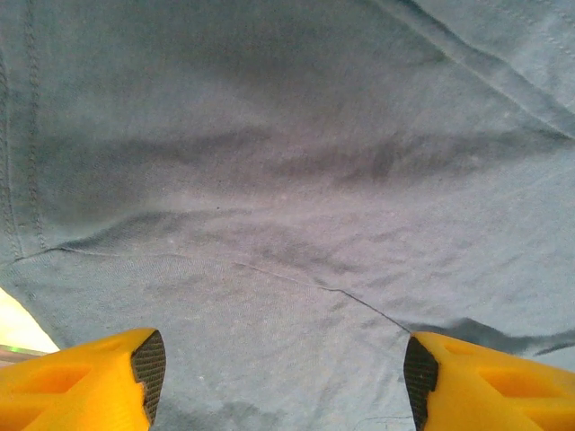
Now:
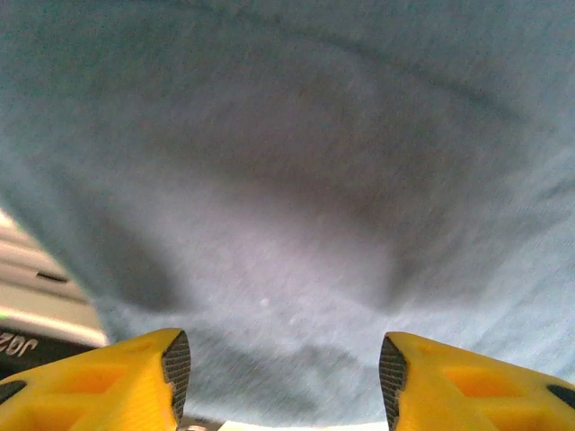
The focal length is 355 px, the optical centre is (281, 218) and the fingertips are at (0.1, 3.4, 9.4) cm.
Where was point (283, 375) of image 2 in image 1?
[213, 425]
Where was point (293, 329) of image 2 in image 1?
[219, 393]
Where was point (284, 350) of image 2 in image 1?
[213, 408]
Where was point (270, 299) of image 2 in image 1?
[205, 375]
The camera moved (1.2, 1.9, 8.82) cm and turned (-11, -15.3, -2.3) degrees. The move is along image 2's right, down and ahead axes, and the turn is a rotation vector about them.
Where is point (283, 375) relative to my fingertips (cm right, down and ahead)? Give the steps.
Same point in image 1: (213, 425)
Lens distortion: small, but the point shifts too little to triangulate reliably
Depth by eye ≈ 12.0 cm
Right of the camera = (x − centre x) × depth / focal length = (283 − 281) × 12.0 / 355 = 0.1 cm
Down from the camera = (y − centre y) × depth / focal length = (375 − 218) × 12.0 / 355 = 5.3 cm
Offset = (right, down, depth) − fingertips = (0.1, 5.3, 12.0) − (0.1, 3.4, 9.4) = (0.0, 1.9, 2.6) cm
Between the fingers? no
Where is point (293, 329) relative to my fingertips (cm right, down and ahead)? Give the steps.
Same point in image 1: (219, 393)
Lens distortion: small, but the point shifts too little to triangulate reliably
Depth by eye ≈ 10.8 cm
Right of the camera = (x − centre x) × depth / focal length = (293 − 281) × 10.8 / 355 = 0.4 cm
Down from the camera = (y − centre y) × depth / focal length = (329 − 218) × 10.8 / 355 = 3.4 cm
Offset = (right, down, depth) − fingertips = (0.4, 3.4, 10.8) − (0.1, 3.4, 9.4) = (0.3, 0.0, 1.4) cm
Between the fingers? maybe
